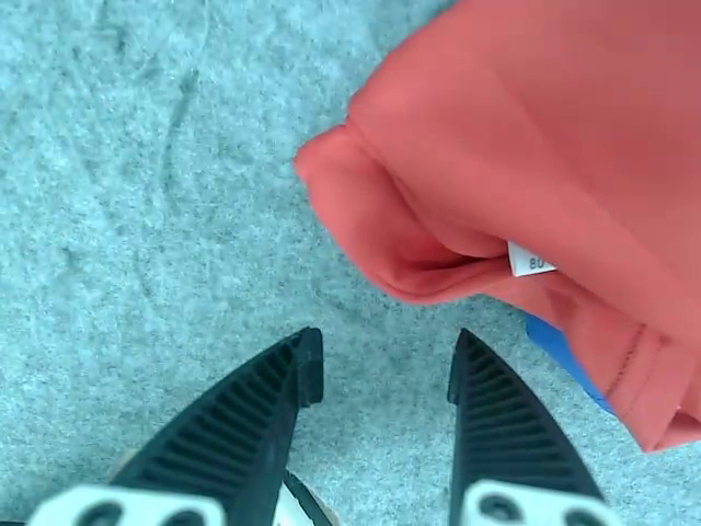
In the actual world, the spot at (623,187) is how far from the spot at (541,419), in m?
0.067 metres
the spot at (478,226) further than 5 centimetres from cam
yes
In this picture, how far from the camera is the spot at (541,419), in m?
0.098 metres
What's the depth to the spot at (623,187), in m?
0.128 metres
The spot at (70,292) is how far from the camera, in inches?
8.0 inches
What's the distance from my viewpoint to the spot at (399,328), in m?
0.211 metres
